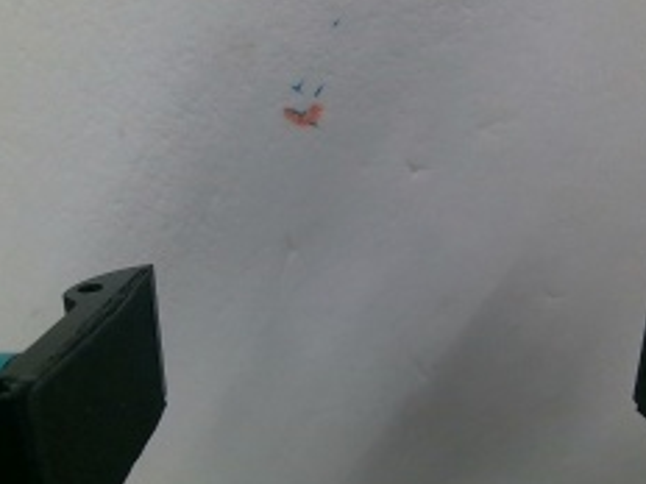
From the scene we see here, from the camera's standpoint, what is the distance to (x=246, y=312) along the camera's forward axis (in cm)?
16.1

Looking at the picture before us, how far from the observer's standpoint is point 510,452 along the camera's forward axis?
0.152 metres

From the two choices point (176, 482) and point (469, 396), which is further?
point (176, 482)

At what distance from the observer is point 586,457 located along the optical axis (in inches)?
5.80

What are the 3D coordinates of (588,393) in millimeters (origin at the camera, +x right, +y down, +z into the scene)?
(66, 37, 145)

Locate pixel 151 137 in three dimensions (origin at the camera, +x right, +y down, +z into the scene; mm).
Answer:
(-44, -27, 157)

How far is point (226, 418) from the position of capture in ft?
0.556

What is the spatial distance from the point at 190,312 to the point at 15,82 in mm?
77

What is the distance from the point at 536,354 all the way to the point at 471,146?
0.175ft

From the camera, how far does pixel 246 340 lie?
0.163m

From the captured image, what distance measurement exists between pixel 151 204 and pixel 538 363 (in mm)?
107

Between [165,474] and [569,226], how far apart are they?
5.23 inches

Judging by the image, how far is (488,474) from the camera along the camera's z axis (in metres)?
0.154

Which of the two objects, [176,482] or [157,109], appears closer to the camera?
[157,109]

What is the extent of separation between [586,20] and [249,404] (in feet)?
0.414

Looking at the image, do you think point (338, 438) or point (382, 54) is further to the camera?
point (338, 438)

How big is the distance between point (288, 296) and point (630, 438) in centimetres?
9.2

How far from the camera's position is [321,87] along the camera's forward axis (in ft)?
0.474

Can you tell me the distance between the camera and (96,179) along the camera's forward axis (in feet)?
0.533

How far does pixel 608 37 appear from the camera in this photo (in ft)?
0.426

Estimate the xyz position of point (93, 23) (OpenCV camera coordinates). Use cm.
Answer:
(-5.7, -5.5, 15.6)
